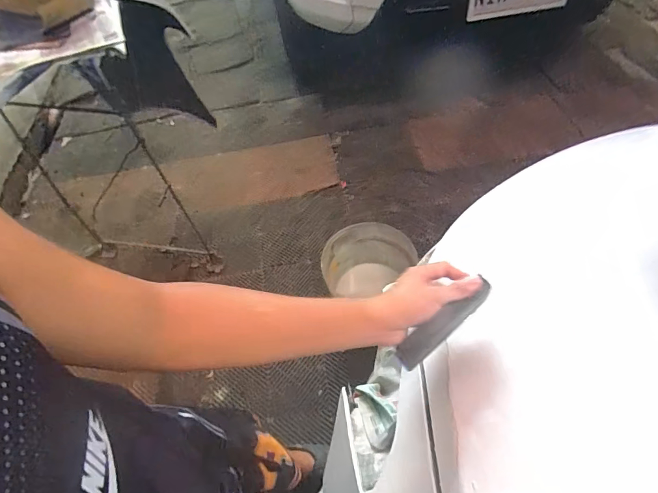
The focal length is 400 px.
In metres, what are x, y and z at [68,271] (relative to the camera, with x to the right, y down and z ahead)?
(-0.174, 0.017, 0.273)

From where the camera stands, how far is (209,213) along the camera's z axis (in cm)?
185.1

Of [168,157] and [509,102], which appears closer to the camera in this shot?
[509,102]

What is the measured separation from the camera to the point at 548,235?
2.228 ft

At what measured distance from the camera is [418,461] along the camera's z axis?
0.481 meters

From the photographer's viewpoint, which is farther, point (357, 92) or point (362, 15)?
point (357, 92)

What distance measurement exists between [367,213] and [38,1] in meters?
1.265

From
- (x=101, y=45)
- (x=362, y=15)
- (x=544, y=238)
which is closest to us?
(x=544, y=238)

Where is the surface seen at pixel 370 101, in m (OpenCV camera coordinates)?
(0.223, -0.772, 2.116)

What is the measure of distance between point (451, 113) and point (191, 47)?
1.579 meters

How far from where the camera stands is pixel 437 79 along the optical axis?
190.3cm

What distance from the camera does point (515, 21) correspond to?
1.474m

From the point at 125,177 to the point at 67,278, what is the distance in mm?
1868

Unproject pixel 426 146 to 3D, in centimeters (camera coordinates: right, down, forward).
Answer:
(48.9, -50.1, 196.7)

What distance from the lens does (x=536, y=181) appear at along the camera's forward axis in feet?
2.568

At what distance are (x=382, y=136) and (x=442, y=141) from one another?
30.6 cm

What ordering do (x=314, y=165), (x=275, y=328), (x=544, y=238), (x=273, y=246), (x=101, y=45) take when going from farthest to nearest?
(x=314, y=165), (x=273, y=246), (x=101, y=45), (x=544, y=238), (x=275, y=328)

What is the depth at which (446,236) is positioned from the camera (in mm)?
745

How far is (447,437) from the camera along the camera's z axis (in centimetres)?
46.4

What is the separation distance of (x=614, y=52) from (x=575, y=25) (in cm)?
53.9

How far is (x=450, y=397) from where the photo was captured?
19.12 inches

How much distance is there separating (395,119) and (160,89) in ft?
3.701

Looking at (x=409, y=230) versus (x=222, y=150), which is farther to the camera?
(x=222, y=150)
